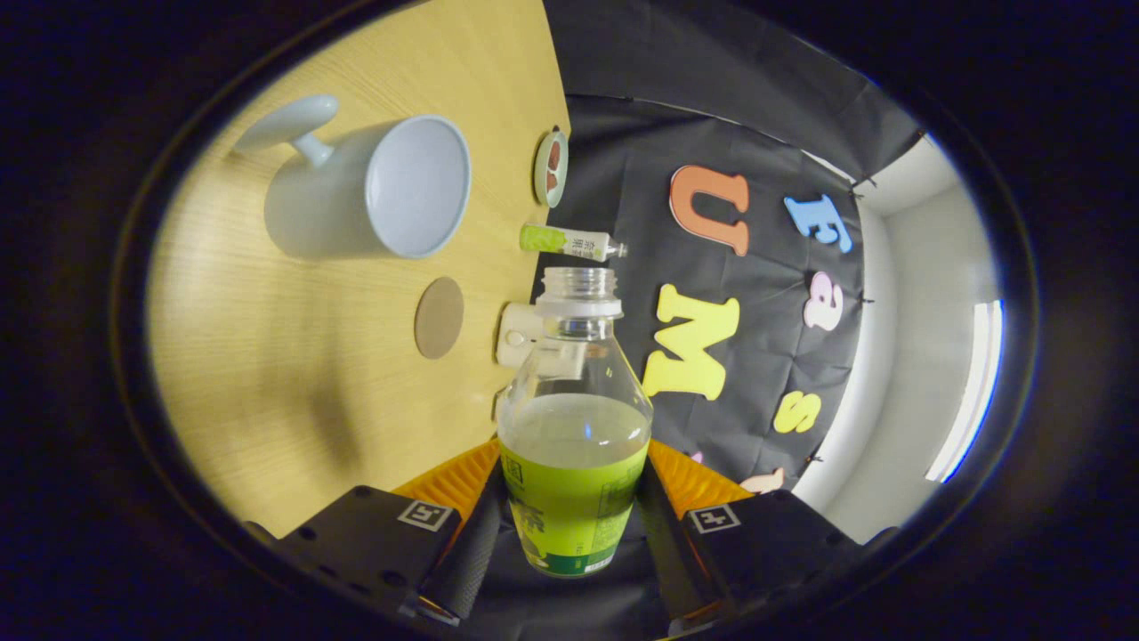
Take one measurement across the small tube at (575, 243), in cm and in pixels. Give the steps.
Real size ≈ 20.6 cm
Opposite edges: (519, 237), (625, 250)
Size in pixels = √((625 − 519)² + (250 − 237)²) = 107 px
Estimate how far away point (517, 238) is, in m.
0.53
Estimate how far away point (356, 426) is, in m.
0.19
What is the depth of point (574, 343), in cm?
10.8
